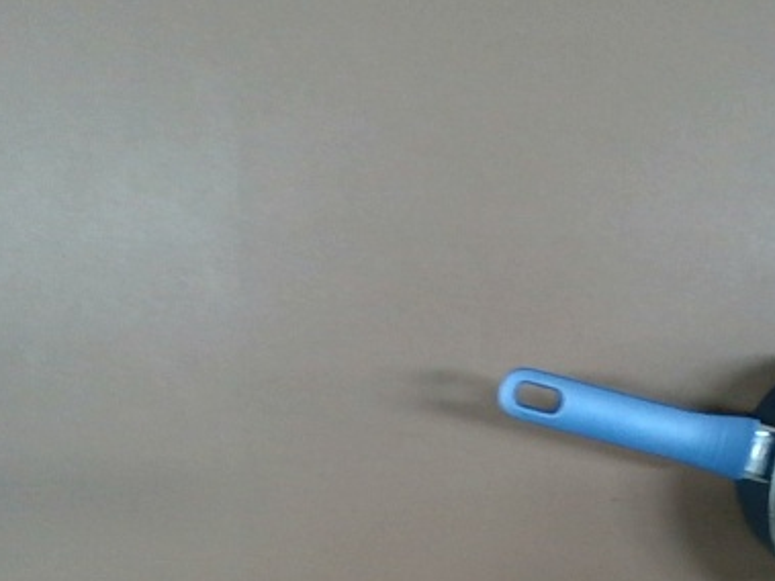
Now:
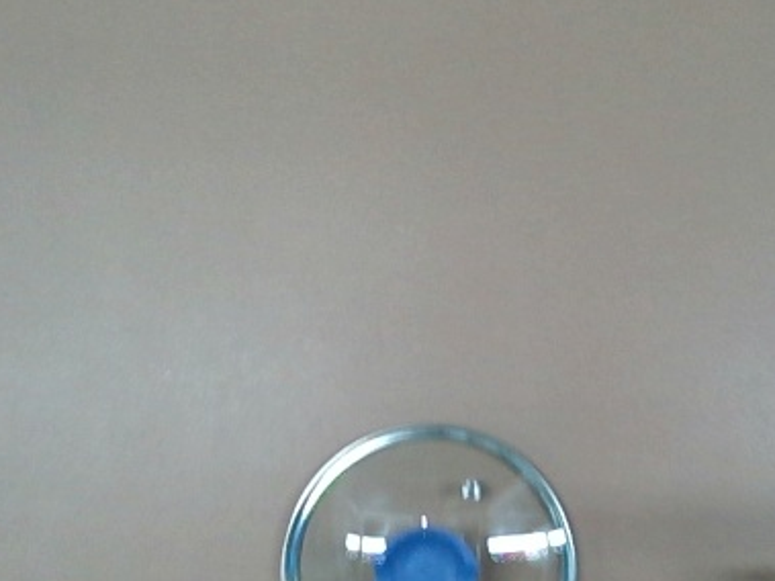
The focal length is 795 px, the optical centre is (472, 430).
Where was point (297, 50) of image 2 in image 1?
out of view
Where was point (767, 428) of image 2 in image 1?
[449, 242]
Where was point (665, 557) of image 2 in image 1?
[353, 356]
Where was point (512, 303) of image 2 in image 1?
[211, 117]
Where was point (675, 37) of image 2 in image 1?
out of view
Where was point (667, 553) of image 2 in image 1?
[355, 353]
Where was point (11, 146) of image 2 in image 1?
out of view
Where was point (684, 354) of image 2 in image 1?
[372, 170]
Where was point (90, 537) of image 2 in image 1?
out of view
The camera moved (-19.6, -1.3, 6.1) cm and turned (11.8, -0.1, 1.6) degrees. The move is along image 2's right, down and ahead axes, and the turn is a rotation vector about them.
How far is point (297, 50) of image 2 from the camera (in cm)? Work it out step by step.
In image 1: out of view, so can't triangulate
Estimated depth ≈ 48.0 cm
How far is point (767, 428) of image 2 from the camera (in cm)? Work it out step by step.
In image 1: (449, 242)
Lens distortion: small
Without the rotation = (449, 242) rotated by (-11.8, 0.1, -1.6) degrees = (448, 410)
Parallax in x = 448 - 767 = -319 px
Pixels from centre = 448 - 472 = -24 px
Depth = (focal length · move right - pixels from centre · move ahead) / parallax = (795 · (-19.6) - (-24) · 6.1) / (-319) = (-15582 - (-146.4)) / (-319) = -15435.6 / (-319) = 48.4 cm
